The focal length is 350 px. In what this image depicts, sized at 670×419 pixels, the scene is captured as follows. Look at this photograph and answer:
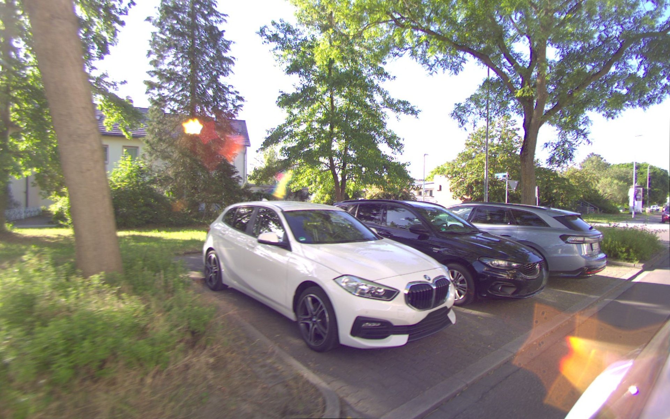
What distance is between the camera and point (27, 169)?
1022 centimetres

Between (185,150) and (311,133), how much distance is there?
6.89 meters

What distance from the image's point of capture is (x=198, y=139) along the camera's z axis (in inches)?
699

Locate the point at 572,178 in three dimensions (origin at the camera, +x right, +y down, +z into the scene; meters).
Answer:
(26.65, -2.86, 38.10)

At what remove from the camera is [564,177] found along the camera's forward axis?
37.3 m

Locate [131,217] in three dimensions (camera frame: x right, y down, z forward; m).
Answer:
(-9.25, 0.51, 16.10)

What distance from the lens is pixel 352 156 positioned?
1765cm

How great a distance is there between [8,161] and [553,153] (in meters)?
21.1

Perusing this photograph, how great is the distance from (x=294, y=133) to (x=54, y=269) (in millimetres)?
15515

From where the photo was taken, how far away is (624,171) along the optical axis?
55.5 m

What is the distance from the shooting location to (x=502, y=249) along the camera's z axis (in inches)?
198

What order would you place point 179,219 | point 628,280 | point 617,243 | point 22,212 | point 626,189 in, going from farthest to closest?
point 626,189, point 22,212, point 179,219, point 617,243, point 628,280

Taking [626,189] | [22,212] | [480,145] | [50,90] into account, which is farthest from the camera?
[626,189]

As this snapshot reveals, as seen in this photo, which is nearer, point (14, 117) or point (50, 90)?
point (50, 90)

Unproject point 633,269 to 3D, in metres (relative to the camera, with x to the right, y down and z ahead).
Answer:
(7.50, 1.51, 8.57)

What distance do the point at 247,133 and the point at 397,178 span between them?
1976 centimetres

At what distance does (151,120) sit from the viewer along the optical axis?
61.1 ft

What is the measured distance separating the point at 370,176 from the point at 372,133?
2.16 m

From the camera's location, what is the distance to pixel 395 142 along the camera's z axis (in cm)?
1909

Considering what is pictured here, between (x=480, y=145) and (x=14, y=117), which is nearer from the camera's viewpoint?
(x=14, y=117)

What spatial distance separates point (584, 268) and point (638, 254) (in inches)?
193

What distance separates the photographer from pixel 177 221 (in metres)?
16.5

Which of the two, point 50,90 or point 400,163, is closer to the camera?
point 50,90
